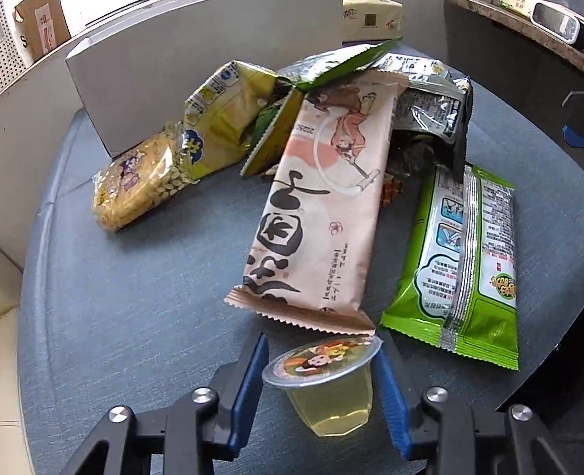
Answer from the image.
Input: is the desk @ x=134, y=314 behind the white bin @ x=211, y=57 depth-wise
Return a boolean.
Output: false
Input: If I'm looking through this camera, how far away is pixel x=288, y=184? Answer in millimetres.
Output: 148
Input: distance between the long pink wrapper @ x=320, y=219 and the white bin @ x=211, y=57? Answer in millimetres.
Output: 216
Input: Tell me the distance between the camera and the long pink wrapper @ x=320, y=219. Answer in millimetres.
Output: 138
Input: If you measured from the camera, how much farther would pixel x=70, y=228 be than pixel x=221, y=307? Answer in millimetres.
Output: 51
Input: Of pixel x=442, y=401 and pixel x=217, y=250, which one is farther from the camera?
Output: pixel x=217, y=250
Input: Camera-to-pixel x=539, y=175 range? Answer in millimetres.
Output: 198
